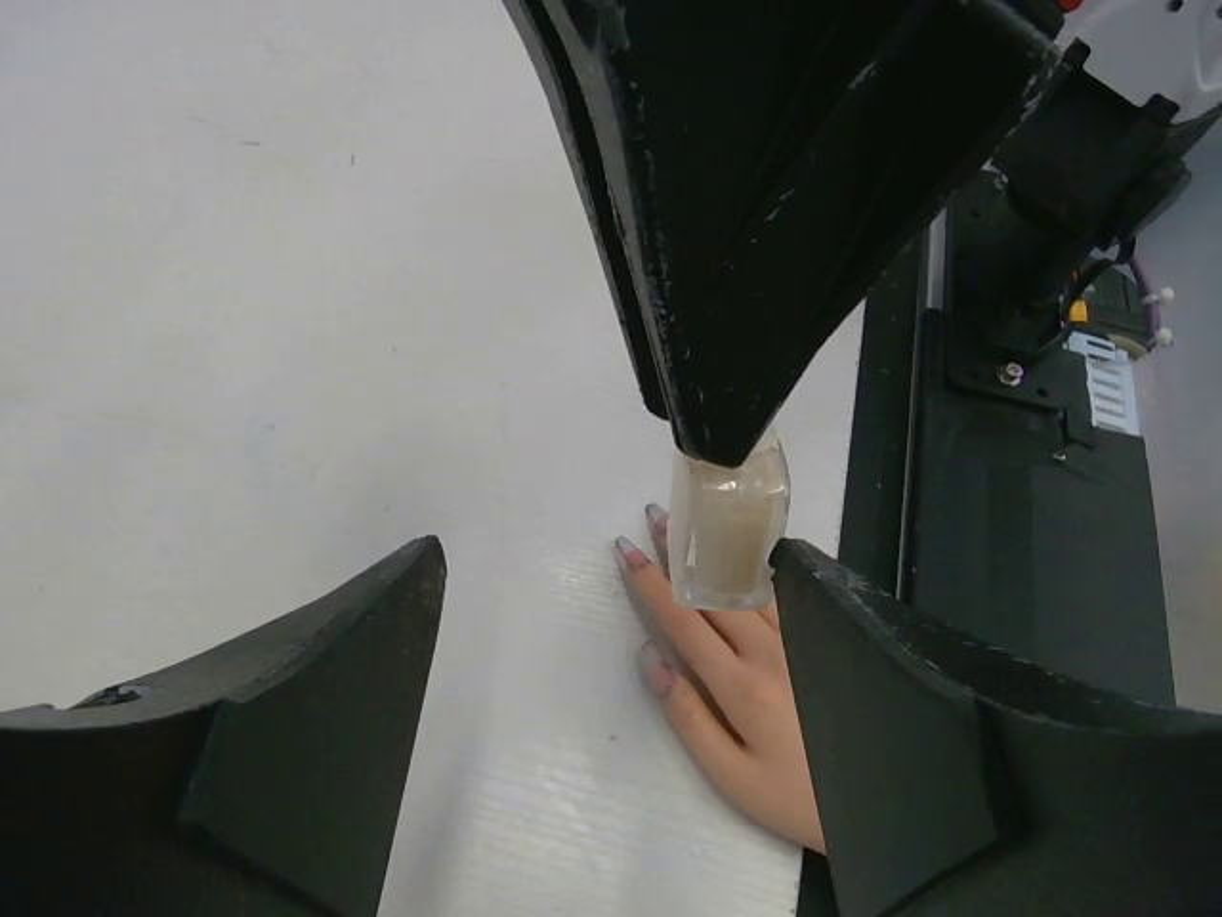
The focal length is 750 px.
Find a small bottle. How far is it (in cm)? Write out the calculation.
Position in the image: (728, 511)
Endpoints: (671, 519), (785, 519)
Size in pixels = 785 − 671 = 114 px
Physical size ≈ 2.3 cm
Distance = focal length × physical size ÷ size in pixels = 750 × 2.3 ÷ 114 = 15.1 cm
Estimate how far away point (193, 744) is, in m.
0.064
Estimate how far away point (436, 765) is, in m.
0.316
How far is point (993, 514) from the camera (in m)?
0.395
